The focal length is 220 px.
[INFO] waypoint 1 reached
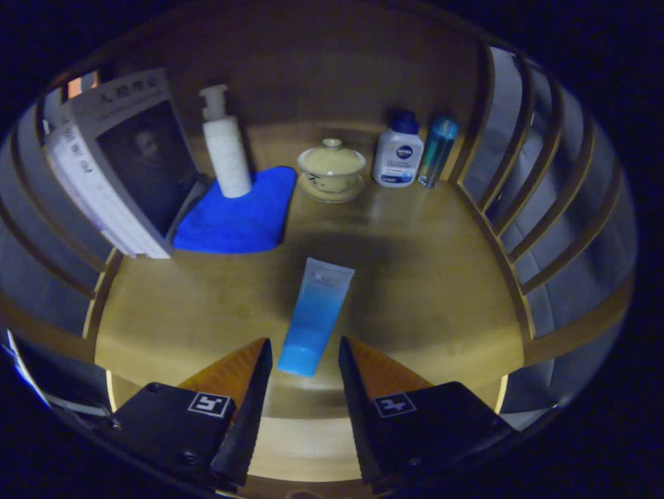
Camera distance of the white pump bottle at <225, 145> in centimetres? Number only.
21.9
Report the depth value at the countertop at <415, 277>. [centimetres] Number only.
22.1
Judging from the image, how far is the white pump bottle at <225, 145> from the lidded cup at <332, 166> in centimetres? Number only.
13.5
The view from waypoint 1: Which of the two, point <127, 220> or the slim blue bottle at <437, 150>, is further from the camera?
slim blue bottle at <437, 150>
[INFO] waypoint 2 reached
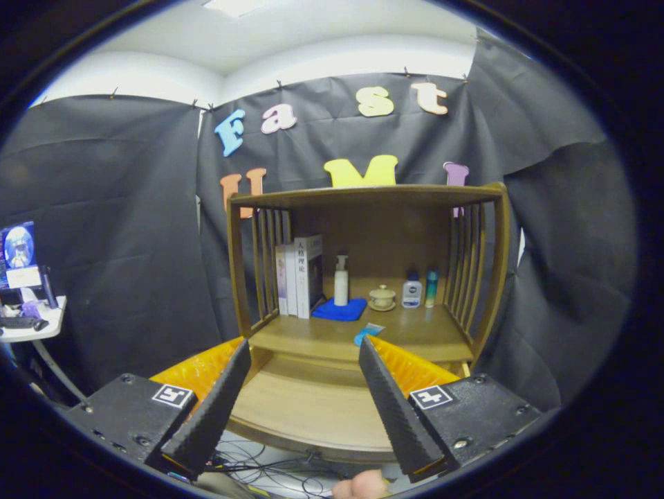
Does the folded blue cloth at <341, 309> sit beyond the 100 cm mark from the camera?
No.
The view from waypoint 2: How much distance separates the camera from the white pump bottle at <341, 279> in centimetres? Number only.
71.9
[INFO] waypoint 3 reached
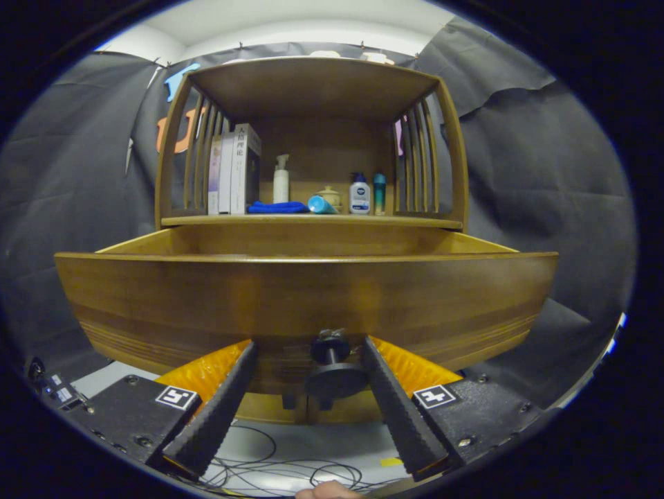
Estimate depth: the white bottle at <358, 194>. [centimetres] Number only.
64.2
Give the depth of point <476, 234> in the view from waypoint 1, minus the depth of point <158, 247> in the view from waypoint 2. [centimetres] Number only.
-67.8
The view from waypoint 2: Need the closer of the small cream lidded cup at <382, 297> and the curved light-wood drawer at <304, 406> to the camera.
curved light-wood drawer
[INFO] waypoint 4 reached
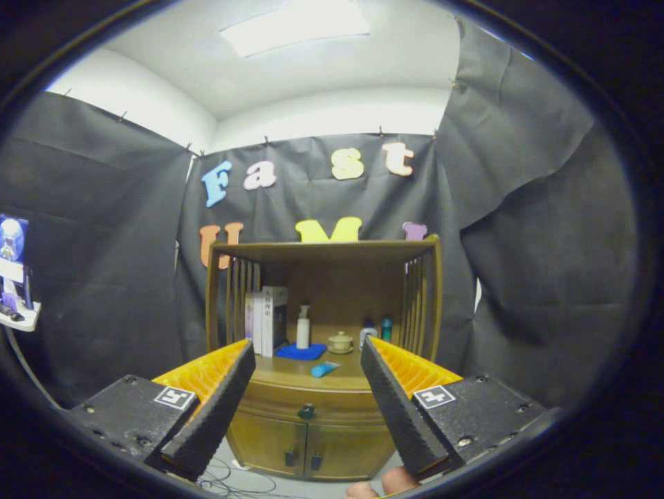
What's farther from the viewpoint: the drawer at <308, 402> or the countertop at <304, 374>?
countertop
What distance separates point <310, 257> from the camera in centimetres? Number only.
68.6
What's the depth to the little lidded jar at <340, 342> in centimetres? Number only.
70.6
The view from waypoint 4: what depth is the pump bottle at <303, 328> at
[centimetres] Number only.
76.0
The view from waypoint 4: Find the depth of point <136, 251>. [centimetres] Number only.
90.6
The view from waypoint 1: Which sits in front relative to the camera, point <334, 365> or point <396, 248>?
point <334, 365>
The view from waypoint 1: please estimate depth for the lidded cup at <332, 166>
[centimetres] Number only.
23.6
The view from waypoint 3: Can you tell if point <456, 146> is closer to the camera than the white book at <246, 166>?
Yes.
